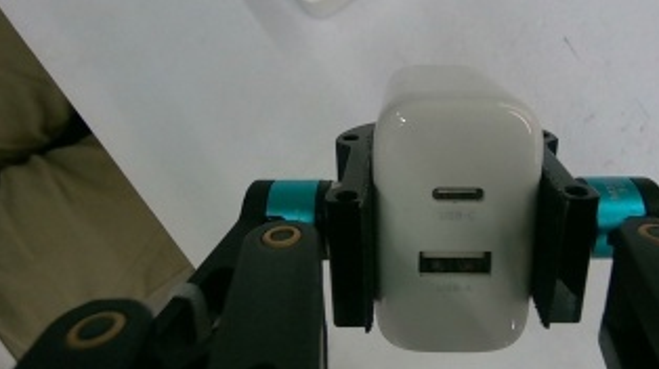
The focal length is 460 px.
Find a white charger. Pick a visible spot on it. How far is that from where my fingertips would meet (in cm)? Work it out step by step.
Where the fingertips would meet: pixel (430, 160), depth ≈ 11.2 cm
White charger: pixel (458, 135), depth ≈ 8.2 cm
Ahead = object depth - fingertip depth = 8.2 - 11.2 = -3.0 cm
Right of the fingertips ≈ 0.3 cm
Down from the fingertips ≈ -0.6 cm
Distance = √(ahead² + right² + down²) = √((-3.0)² + 0.3² + (-0.6)²) = 3.1 cm
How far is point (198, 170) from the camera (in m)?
0.245
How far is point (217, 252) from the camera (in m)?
0.075
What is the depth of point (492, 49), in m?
0.249
